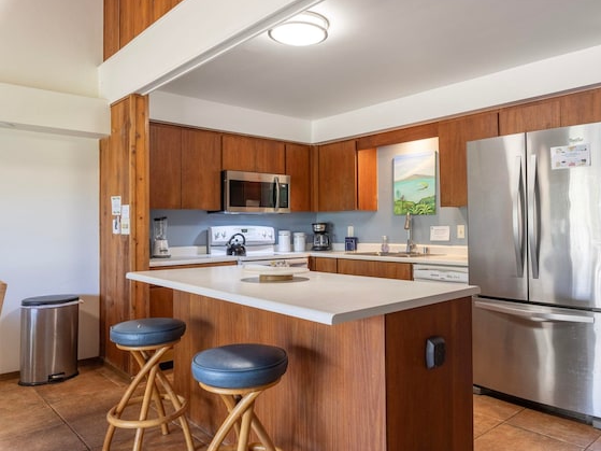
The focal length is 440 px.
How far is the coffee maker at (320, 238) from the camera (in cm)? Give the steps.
Edges: (321, 222), (321, 250)
Physical size: about 33.4 cm
Apparent size = 250 - 222 = 28 px
Depth = focal length * physical size / apparent size = 440 * 33.4 / 28 = 524.9 cm
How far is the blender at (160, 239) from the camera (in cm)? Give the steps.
Edges: (157, 217), (161, 258)
Physical size: about 37.4 cm
Apparent size = sqrt((161 - 157)^2 + (258 - 217)^2) = 41 px
Depth = focal length * physical size / apparent size = 440 * 37.4 / 41 = 401.4 cm
